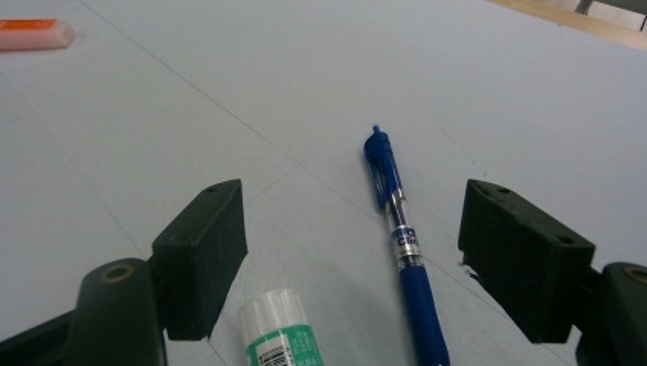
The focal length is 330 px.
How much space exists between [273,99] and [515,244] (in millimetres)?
190

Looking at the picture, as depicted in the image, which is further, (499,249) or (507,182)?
(507,182)

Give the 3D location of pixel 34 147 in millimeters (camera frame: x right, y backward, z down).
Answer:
(-175, -200, -21)

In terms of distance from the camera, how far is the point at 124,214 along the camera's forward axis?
171 mm

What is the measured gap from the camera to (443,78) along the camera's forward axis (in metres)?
0.253

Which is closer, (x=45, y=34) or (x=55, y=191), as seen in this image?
(x=55, y=191)

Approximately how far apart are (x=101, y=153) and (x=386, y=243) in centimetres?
17.5

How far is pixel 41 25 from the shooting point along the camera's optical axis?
0.265 meters

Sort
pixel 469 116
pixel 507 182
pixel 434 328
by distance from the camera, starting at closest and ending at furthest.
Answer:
pixel 434 328, pixel 507 182, pixel 469 116

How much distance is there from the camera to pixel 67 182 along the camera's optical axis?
0.184m

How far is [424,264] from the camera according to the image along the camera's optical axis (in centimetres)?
15.6

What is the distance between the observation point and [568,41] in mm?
294

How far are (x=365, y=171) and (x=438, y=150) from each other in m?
0.050

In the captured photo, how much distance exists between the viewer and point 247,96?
23.4 cm

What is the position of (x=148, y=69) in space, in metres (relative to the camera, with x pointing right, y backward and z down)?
(-0.135, -0.255, -0.088)

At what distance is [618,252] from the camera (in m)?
0.162

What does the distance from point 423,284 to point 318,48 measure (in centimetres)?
21.5

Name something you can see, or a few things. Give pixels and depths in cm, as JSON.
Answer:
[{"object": "pen", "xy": [397, 229], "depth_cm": 15.9}]
